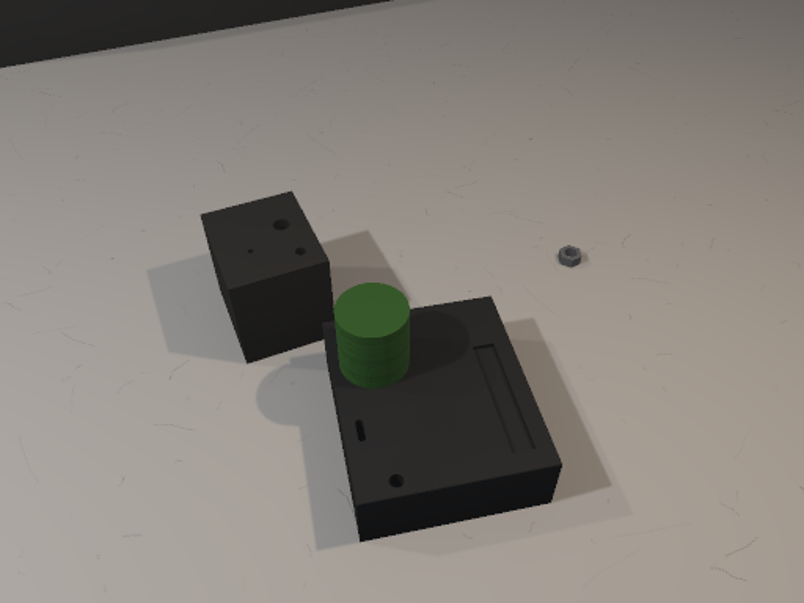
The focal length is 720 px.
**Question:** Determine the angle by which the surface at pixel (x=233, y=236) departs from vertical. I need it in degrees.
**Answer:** about 90 degrees

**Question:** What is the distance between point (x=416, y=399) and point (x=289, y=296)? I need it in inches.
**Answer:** about 4.5 inches

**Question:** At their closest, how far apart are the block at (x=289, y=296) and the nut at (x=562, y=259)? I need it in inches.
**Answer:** about 7.5 inches

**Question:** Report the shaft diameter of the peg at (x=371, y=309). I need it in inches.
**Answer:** about 1.7 inches

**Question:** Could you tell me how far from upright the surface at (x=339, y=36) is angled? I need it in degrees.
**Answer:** about 90 degrees

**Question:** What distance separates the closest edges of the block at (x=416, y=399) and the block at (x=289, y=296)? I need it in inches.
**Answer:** about 0.9 inches

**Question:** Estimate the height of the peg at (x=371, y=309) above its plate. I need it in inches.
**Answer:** about 1.9 inches

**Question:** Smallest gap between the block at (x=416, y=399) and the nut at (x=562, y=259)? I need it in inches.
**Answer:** about 4.0 inches

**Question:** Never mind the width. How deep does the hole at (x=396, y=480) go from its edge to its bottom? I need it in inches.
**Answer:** about 0.4 inches

